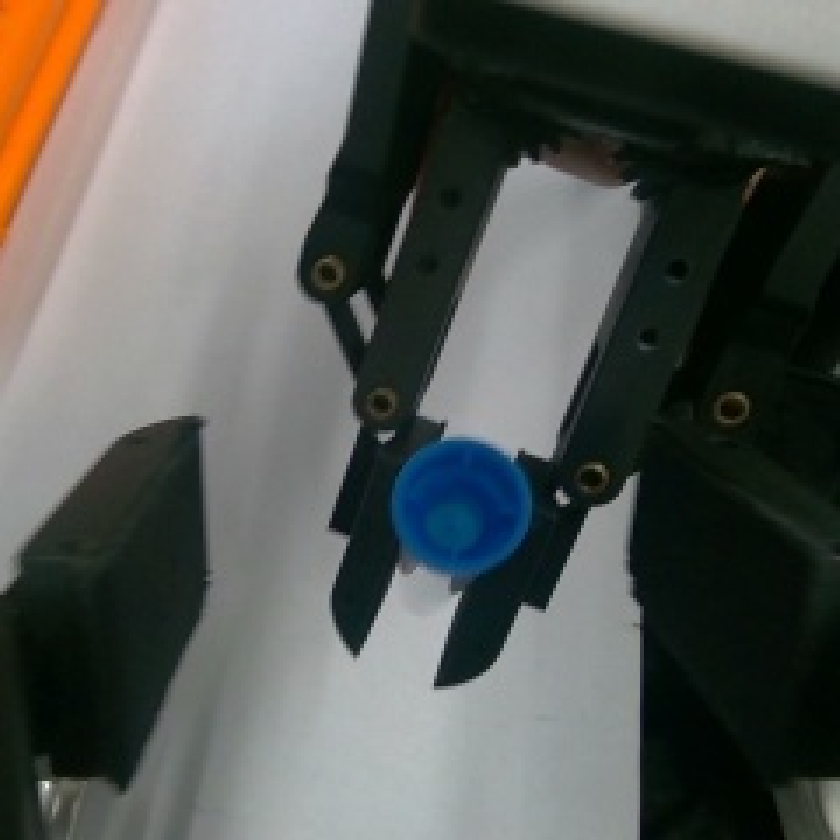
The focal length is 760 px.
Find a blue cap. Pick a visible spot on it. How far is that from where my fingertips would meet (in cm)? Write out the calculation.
Where the fingertips would meet: pixel (418, 470), depth ≈ 11.4 cm
Blue cap: pixel (460, 502), depth ≈ 9.7 cm
Ahead = object depth - fingertip depth = 9.7 - 11.4 = -1.7 cm
Right of the fingertips ≈ 0.4 cm
Down from the fingertips ≈ 0.3 cm
Total distance = sqrt(ahead^2 + right^2 + down^2) = sqrt((-1.7)^2 + 0.4^2 + 0.3^2) = 1.8 cm
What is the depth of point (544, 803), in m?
0.231
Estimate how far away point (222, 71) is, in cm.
33.5
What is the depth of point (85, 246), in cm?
29.5
